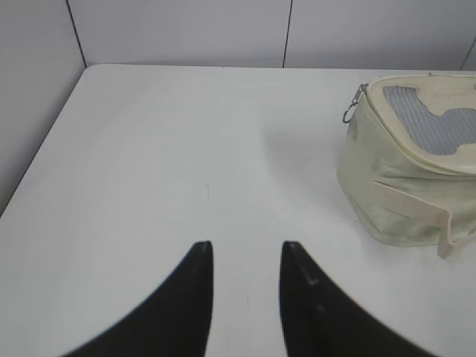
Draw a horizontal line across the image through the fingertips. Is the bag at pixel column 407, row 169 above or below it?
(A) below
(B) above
B
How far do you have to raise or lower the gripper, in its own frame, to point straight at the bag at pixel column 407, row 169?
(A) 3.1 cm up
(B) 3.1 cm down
B
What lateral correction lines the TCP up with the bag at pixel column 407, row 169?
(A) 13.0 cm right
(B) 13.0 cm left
A
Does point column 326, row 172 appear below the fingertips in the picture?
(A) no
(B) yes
A
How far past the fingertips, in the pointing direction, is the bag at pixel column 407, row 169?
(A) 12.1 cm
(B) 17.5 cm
B
